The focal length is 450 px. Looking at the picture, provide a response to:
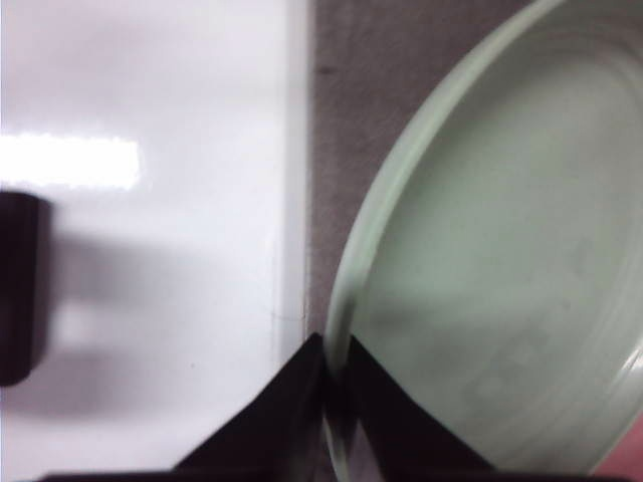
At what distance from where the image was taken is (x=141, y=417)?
21.4 centimetres

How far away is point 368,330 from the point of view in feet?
0.450

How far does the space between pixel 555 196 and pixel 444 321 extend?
6.0 cm

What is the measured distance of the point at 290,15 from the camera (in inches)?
9.30

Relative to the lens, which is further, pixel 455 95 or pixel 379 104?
pixel 379 104

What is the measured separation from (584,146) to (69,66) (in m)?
0.222

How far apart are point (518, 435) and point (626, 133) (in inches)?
5.05

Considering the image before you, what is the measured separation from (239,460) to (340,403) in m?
0.040

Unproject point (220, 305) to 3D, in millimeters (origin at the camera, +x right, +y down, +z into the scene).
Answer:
(-54, 33, 223)

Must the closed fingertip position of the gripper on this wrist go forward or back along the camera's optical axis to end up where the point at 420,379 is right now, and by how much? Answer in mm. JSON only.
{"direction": "forward", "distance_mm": 34}

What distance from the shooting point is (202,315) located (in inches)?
8.71

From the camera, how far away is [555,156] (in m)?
0.154

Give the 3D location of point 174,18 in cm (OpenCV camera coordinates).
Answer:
(-7.6, -10.9, 22.3)

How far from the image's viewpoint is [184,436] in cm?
21.7

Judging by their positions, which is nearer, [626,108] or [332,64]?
[626,108]

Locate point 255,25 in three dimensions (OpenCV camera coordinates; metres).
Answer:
(-0.038, -0.109, 0.232)

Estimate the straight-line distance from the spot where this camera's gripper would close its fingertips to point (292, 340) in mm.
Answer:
111

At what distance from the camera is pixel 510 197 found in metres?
0.152

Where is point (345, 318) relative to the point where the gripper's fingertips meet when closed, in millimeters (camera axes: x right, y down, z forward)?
(3, -11, -17)

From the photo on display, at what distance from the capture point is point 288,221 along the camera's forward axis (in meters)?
0.232

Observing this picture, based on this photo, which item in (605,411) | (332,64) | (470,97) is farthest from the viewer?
(332,64)

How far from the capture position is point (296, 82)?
23.6 centimetres

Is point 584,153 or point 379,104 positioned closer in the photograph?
point 584,153

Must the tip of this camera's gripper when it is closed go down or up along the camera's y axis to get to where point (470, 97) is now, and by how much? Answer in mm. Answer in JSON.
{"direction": "up", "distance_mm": 68}

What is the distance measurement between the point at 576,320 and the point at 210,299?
0.548 feet

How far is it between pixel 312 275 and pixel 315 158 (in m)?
0.061

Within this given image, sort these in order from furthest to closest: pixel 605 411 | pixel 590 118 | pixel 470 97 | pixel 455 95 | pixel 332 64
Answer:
1. pixel 332 64
2. pixel 605 411
3. pixel 590 118
4. pixel 470 97
5. pixel 455 95
